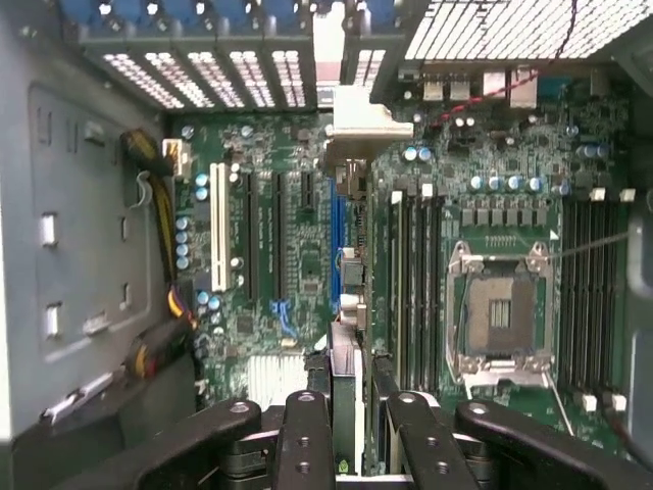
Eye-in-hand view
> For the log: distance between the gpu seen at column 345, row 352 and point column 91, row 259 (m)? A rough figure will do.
0.14 m.
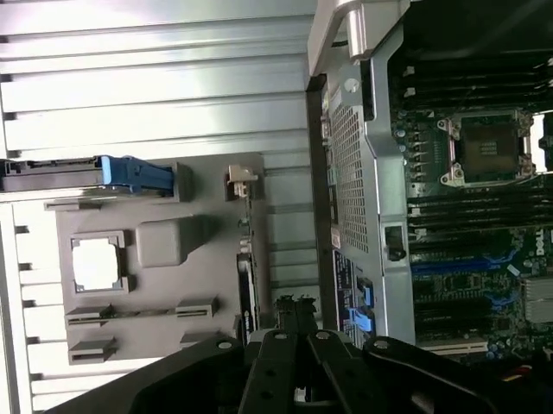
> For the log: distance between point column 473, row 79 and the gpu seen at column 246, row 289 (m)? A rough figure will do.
0.30 m.
